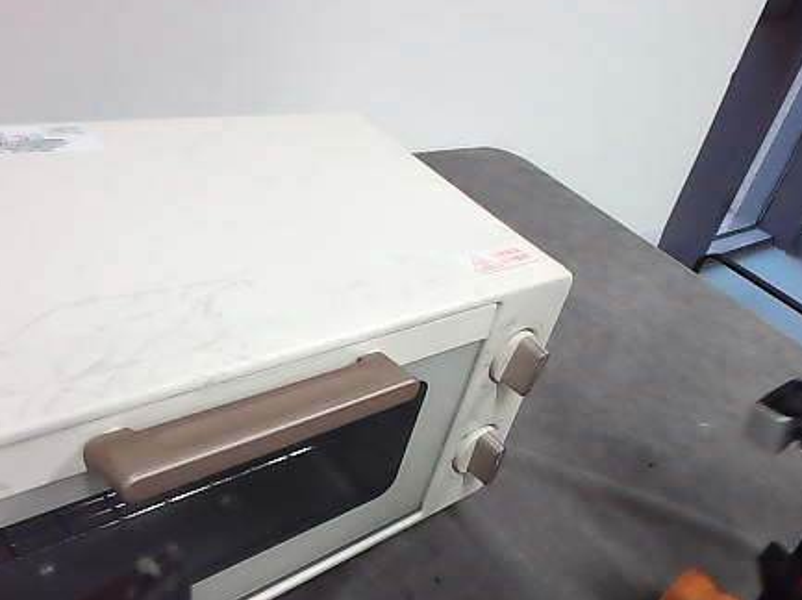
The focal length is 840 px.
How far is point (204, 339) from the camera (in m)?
0.328
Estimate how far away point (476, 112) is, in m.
1.117
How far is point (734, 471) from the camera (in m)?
0.747
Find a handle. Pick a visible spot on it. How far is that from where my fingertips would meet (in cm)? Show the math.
Where the fingertips would meet: pixel (509, 571), depth ≈ 12.3 cm
Handle: pixel (249, 430), depth ≈ 31.5 cm
Forward = object depth - fingertip depth = 31.5 - 12.3 = 19.2 cm
Right of the fingertips ≈ -9.6 cm
Down from the fingertips ≈ -0.7 cm
Distance = √(forward² + right² + down²) = √(19.2² + (-9.6)² + (-0.7)²) = 21.5 cm
